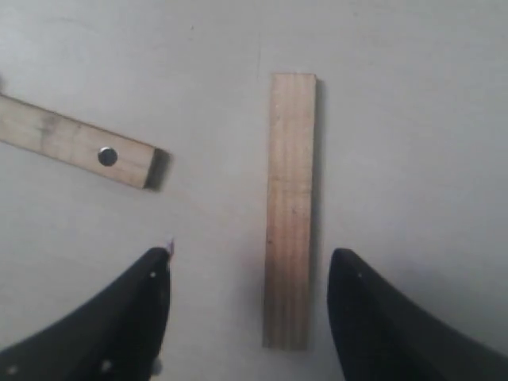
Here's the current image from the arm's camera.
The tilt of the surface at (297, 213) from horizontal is 4 deg.
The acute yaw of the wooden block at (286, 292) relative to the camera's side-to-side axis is 88 deg.
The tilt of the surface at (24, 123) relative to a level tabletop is 1 deg.
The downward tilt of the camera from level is 86 deg.
